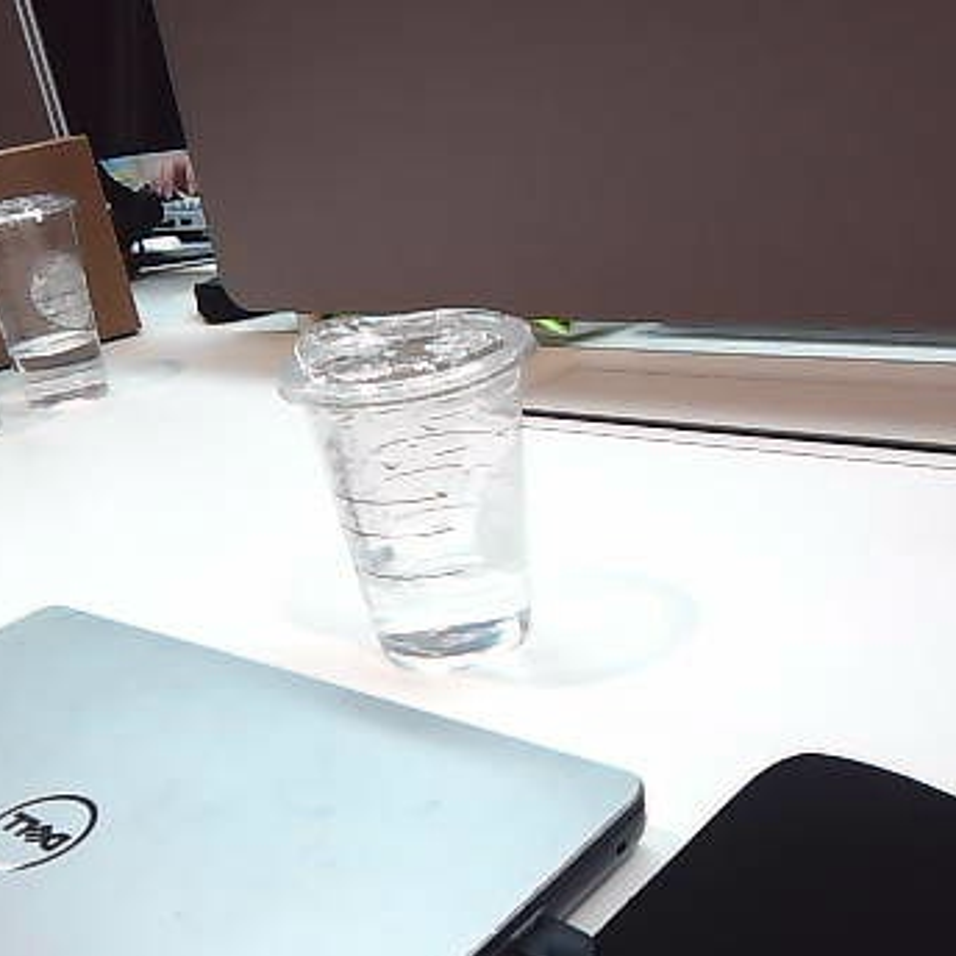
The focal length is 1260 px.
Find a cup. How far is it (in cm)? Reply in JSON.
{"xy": [409, 396], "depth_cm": 43.4}
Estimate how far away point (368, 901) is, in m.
0.34
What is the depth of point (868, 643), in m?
0.46
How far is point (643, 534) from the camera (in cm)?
58.3
